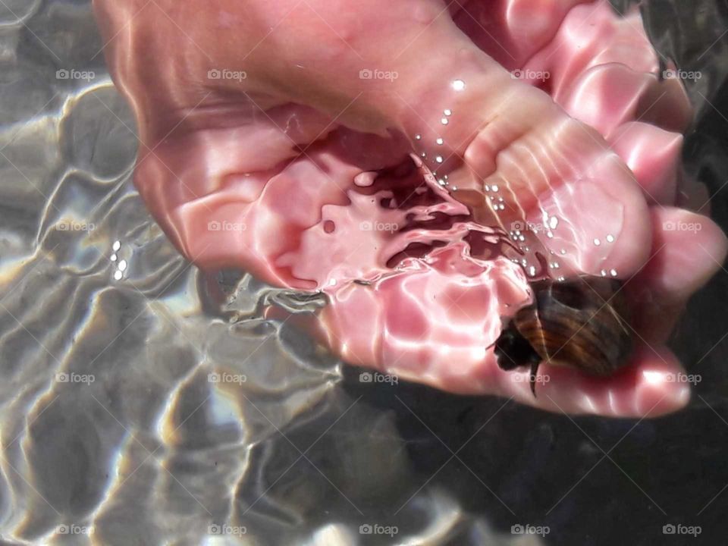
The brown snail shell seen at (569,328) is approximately 1.7 cm in width.
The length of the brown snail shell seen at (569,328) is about 2.6 cm.
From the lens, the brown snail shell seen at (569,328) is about 19.6 cm away.
